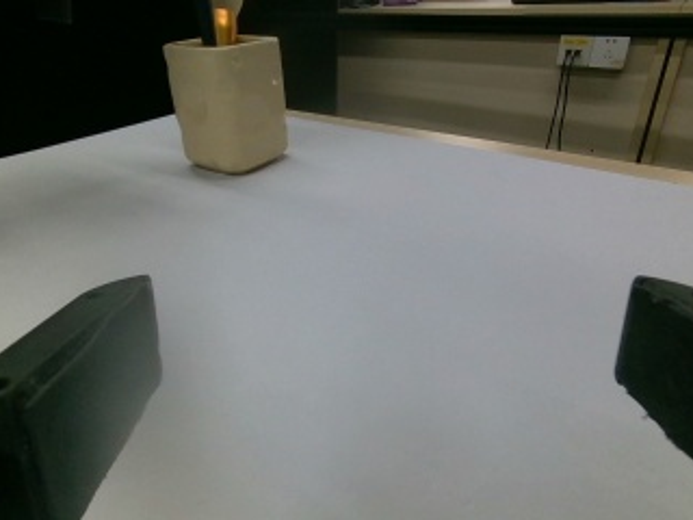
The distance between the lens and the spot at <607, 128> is one hundred thirty-five centimetres.
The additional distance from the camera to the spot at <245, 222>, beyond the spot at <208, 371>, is thirteen centimetres.
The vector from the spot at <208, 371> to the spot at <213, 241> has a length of thirteen centimetres.
